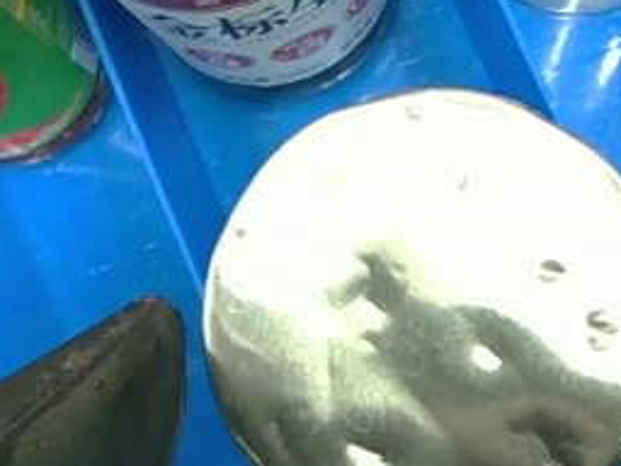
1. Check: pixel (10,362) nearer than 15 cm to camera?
no
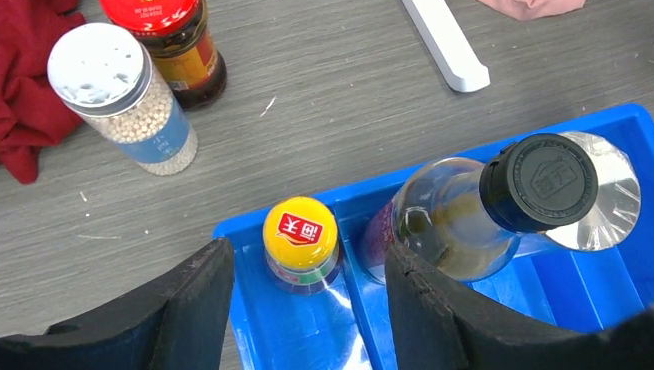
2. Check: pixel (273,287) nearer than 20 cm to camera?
no
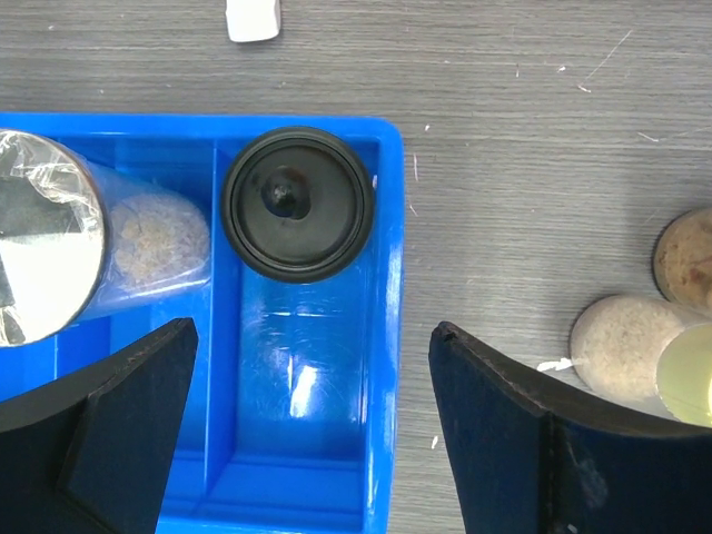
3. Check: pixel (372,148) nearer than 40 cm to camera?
yes
